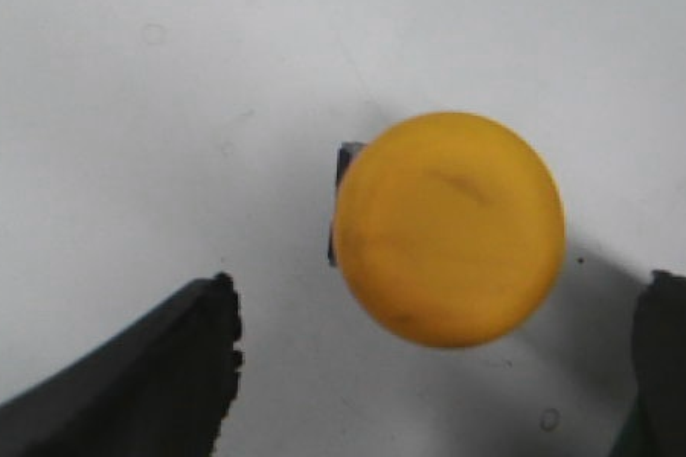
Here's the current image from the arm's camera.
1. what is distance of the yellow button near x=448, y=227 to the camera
12.0 cm
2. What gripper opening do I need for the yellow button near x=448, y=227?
3.8 cm
